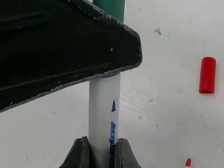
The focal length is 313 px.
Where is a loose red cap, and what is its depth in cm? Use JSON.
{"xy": [207, 74], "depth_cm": 26.7}
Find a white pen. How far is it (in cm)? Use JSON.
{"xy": [104, 112], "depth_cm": 12.5}
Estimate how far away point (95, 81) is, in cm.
12.4
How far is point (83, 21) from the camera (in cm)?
10.3
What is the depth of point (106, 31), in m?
0.106
